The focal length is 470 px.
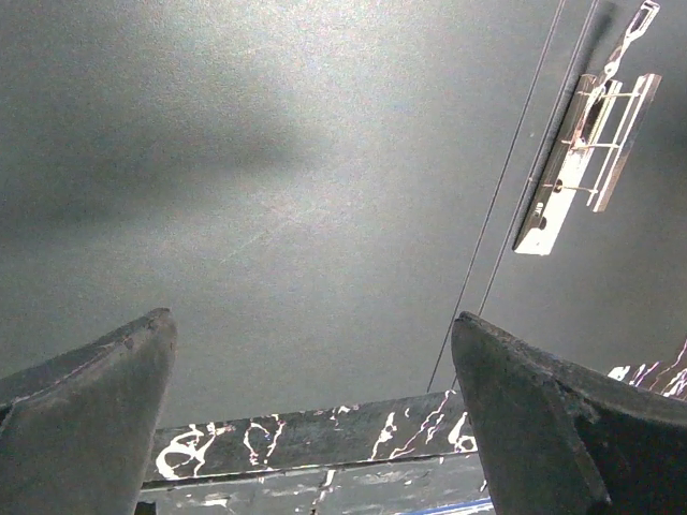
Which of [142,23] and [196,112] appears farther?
[196,112]

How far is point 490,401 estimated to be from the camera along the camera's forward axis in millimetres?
118

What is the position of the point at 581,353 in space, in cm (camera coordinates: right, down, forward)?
(18.1, 7.3, 36.0)

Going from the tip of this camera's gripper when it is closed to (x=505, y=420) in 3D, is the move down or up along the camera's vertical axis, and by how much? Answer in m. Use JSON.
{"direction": "down", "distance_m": 0.018}

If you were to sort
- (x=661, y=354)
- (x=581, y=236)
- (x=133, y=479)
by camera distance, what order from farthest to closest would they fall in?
(x=661, y=354) → (x=581, y=236) → (x=133, y=479)

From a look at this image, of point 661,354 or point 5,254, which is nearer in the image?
point 5,254

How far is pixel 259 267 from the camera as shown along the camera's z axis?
215 mm

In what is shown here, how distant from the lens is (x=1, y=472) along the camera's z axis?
6.5 centimetres

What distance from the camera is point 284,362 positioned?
0.248 m

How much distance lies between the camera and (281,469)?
29.1 centimetres

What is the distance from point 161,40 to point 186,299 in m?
0.108

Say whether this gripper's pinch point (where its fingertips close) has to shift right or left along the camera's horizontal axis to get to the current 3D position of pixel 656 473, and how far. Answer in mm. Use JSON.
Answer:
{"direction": "right", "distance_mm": 51}

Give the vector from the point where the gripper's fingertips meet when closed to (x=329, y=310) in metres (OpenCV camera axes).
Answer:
(0.002, 0.009, 0.094)

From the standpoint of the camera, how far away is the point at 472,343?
130 millimetres

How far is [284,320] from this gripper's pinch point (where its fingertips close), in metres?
0.090

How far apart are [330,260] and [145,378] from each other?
12.2 cm

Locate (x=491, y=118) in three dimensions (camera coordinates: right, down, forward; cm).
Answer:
(7.1, -6.7, 22.7)

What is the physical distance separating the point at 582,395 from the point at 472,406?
0.054 meters

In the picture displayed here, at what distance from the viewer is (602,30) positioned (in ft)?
0.749

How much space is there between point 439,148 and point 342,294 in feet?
0.284

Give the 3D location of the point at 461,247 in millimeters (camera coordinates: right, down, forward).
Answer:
(64, -6, 259)

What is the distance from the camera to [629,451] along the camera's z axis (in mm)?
66

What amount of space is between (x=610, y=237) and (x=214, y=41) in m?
0.267

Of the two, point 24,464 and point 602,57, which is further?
point 602,57

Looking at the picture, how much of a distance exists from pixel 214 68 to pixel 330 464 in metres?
0.252

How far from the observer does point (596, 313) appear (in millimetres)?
341

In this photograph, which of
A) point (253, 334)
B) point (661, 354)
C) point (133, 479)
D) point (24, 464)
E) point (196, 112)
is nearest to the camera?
point (24, 464)
